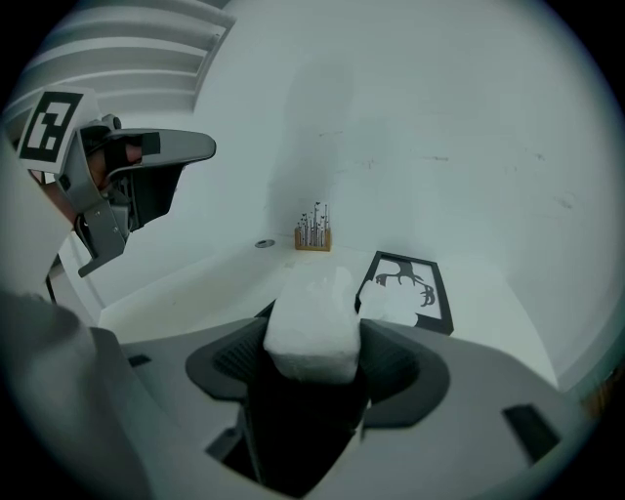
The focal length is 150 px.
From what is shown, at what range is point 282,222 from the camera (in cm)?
47.8

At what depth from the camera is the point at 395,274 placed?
0.261m

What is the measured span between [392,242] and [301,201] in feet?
0.873

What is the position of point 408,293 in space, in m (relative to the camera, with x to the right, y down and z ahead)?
(0.157, 0.075, 0.213)

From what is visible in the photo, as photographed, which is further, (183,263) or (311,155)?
(183,263)

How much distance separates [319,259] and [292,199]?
201mm

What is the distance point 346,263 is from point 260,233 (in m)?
0.362

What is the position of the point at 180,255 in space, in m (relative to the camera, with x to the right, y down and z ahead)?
(-0.635, 0.034, 0.561)

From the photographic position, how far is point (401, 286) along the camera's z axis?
0.229 meters

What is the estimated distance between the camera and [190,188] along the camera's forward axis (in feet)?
1.812

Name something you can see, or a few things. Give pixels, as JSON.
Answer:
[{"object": "tissues", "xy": [311, 326]}]

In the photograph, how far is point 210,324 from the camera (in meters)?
0.171

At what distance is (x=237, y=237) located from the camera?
0.564 meters

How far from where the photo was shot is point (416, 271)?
262 mm

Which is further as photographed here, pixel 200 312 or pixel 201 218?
pixel 201 218

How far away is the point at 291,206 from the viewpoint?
435 millimetres

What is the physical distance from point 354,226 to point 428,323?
0.262 meters
